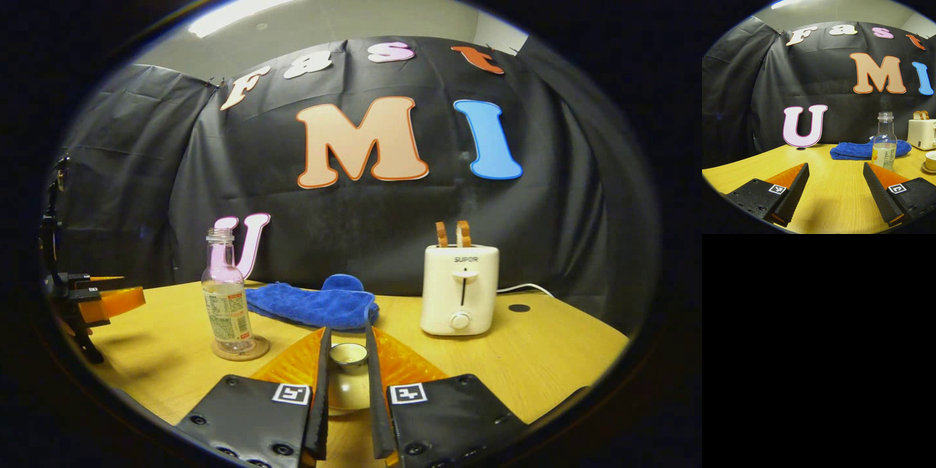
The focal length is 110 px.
depth of the spot at <840, 69>: 24.1 in
the spot at <813, 49> camera range: 26.5 in
the spot at <781, 154> distance to camera: 17.8 in
distance from the spot at <840, 69> to the blue towel located at <869, 149>: 22.4 in
distance the spot at <834, 178> to the spot at <781, 154>: 12.3 in
the blue towel located at <869, 149> range from camera: 13.8 in
estimated depth of the spot at <848, 95>: 23.6 in
depth order the spot at <834, 178> vs the spot at <788, 87> - farther: The spot at <788, 87>
